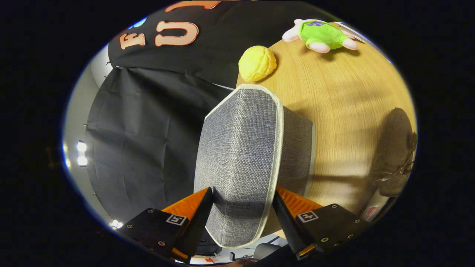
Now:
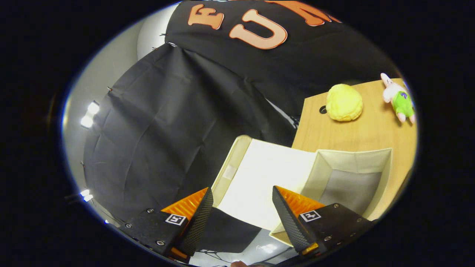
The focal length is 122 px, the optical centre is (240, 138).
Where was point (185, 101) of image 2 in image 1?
[142, 110]
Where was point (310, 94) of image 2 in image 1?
hidden
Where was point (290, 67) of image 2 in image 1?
[215, 50]
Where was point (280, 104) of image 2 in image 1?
[227, 83]
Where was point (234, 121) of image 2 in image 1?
[186, 111]
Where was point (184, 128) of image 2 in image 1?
[149, 132]
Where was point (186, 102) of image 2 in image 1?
[143, 110]
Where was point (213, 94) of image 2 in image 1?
[162, 96]
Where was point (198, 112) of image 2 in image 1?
[154, 115]
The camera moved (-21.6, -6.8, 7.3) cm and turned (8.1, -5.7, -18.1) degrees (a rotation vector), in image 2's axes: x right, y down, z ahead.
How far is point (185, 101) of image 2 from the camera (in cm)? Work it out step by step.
In image 1: (142, 110)
Lens distortion: too large to triangulate
Depth by eye ≈ 71.7 cm
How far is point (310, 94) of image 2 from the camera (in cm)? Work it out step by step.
In image 1: hidden, so can't triangulate
Depth by eye ≈ 72.4 cm
